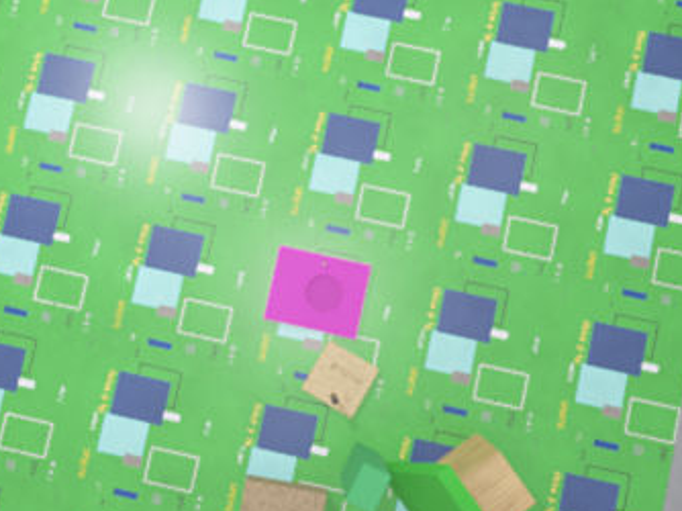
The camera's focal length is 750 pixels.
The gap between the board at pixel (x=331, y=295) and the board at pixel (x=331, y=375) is 0.008 m.
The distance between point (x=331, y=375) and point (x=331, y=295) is 0.095 m.
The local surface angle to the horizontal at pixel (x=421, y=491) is 70 degrees.
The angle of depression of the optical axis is 86 degrees.
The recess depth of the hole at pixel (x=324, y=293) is 0.006 m.
